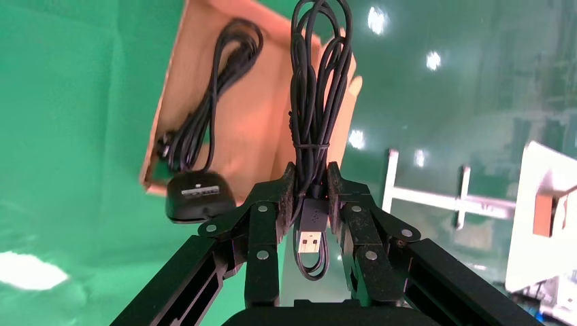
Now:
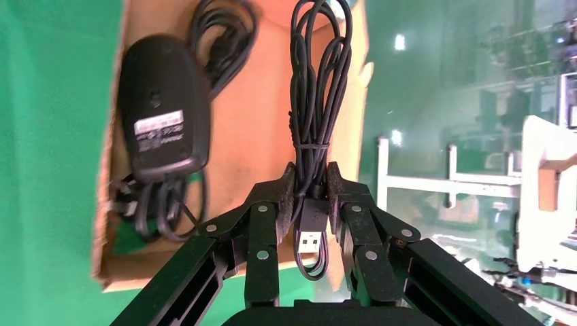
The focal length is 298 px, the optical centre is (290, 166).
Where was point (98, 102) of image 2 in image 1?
[156, 80]
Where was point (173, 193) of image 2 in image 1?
[196, 143]
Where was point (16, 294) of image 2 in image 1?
[100, 187]
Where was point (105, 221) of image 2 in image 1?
[152, 155]
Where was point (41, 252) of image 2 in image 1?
[115, 167]
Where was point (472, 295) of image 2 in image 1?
on the gripper
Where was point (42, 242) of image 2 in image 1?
[116, 160]
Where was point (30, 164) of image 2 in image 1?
[115, 112]
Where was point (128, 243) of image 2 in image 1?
[164, 172]
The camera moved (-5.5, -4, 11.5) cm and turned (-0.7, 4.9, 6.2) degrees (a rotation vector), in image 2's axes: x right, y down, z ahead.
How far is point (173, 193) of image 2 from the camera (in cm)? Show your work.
Match in image 1: (196, 143)
Lens distortion: small
With the camera's turn undone = (196, 143) rotated by (0.7, -4.9, -6.2) degrees = (165, 151)
Shift in y = 151 − 193 = -42 px
Pixels from centre = 151 − 166 = -15 px
Depth = (focal length × move down − pixels from centre × move ahead) / shift = (298 × (-4) − (-15) × 11.5) / (-42) = (-1192 − (-172.5)) / (-42) = -1019.5 / (-42) = 24.3 cm
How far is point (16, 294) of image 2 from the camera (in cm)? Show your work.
Match in image 1: (100, 187)
Lens distortion: small
With the camera's turn undone = (100, 187) rotated by (0.7, -4.9, -6.2) degrees = (66, 208)
Shift in y = 208 − 294 = -86 px
Pixels from centre = 208 − 166 = 42 px
Depth = (focal length × move down − pixels from centre × move ahead) / shift = (298 × (-4) − 42 × 11.5) / (-86) = (-1192 − 483) / (-86) = -1675 / (-86) = 19.5 cm
